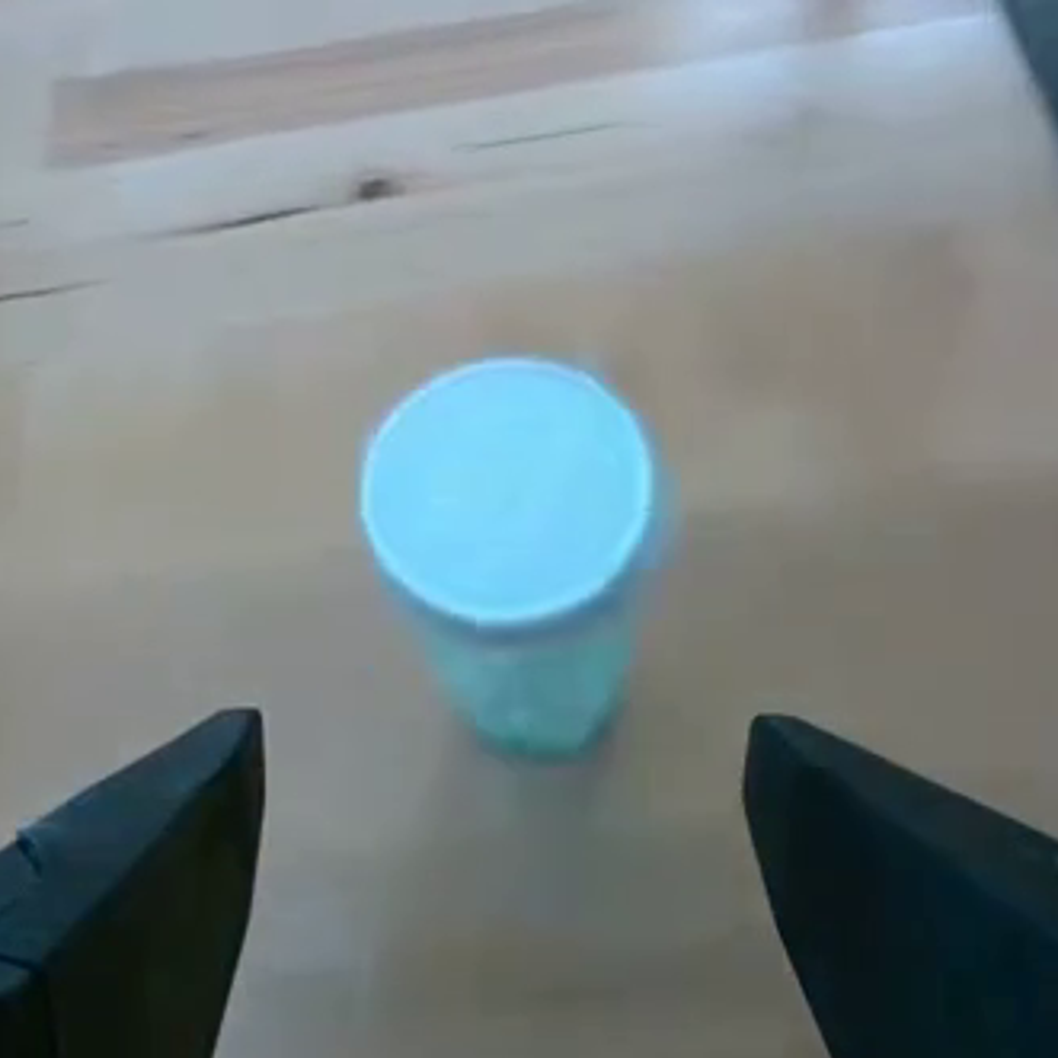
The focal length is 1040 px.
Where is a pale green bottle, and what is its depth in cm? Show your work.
Pixel: (509, 548)
Edges: (363, 529), (638, 575)
Span in pixels = sqrt((638 - 363)^2 + (575 - 529)^2) = 279 px
Actual span ≈ 2.6 cm
Depth = focal length * actual span / span in pixels = 1040 * 2.6 / 279 = 9.7 cm
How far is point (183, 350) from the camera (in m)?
0.191
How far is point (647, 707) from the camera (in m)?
0.154
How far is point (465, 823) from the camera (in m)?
0.151
